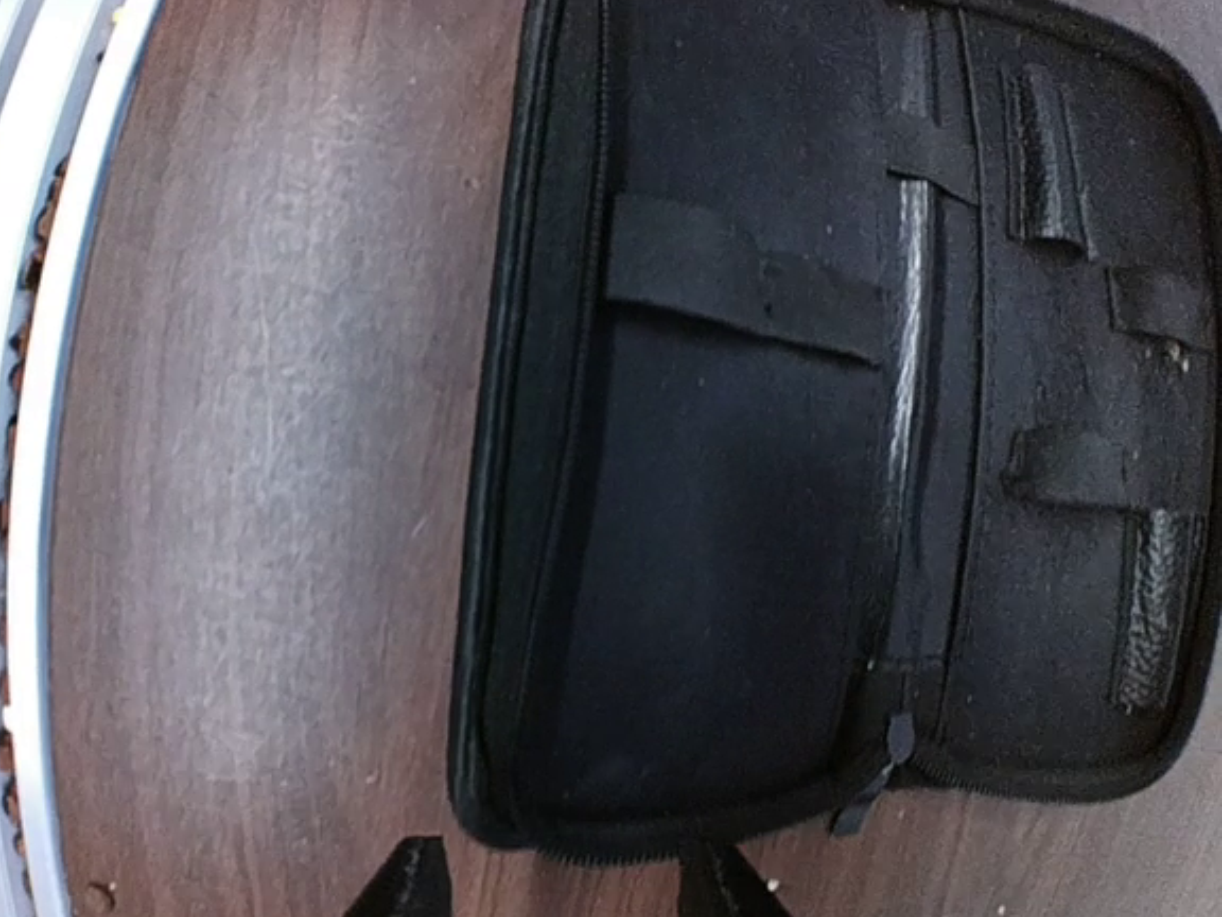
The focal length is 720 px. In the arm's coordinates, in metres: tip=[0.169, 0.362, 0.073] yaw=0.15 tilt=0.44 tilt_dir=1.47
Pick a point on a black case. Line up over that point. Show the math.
Black case: at (843, 521)
Going straight down, the gripper lands at: (546, 795)
Gap right in the image ≈ 0.067 m
Gap up in the image ≈ 0.046 m
Image right, in the arm's axes = (cos(yaw), sin(yaw)) = (cos(0.15), sin(0.15)) = (0.989, 0.149)
Image up, in the arm's axes = (-sin(yaw), cos(yaw)) = (-0.149, 0.989)
Move = gap right × image right + gap up × image up = 0.067 × (0.989, 0.149) + 0.046 × (-0.149, 0.989) = (0.059, 0.055) m
Target = tip + move = (0.169, 0.362) + (0.059, 0.055) = (0.228, 0.417) m
Distance to move = √(0.059² + 0.055²) = 0.081 m
Lined up before moving (within 0.02 m)? 0.081 ≥ 0.02, so no
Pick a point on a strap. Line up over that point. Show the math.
Strap: at (682, 260)
Going straight down, the gripper lands at: (546, 795)
Gap right in the image ≈ 0.025 m
Gap up in the image ≈ 0.091 m
Image right, in the arm's axes = (cos(yaw), sin(yaw)) = (cos(0.15), sin(0.15)) = (0.989, 0.149)
Image up, in the arm's axes = (-sin(yaw), cos(yaw)) = (-0.149, 0.989)
Move = gap right × image right + gap up × image up = 0.025 × (0.989, 0.149) + 0.091 × (-0.149, 0.989) = (0.011, 0.094) m
Target = tip + move = (0.169, 0.362) + (0.011, 0.094) = (0.180, 0.456) m
Distance to move = √(0.011² + 0.094²) = 0.095 m
Lined up before moving (within 0.02 m)? 0.095 ≥ 0.02, so no
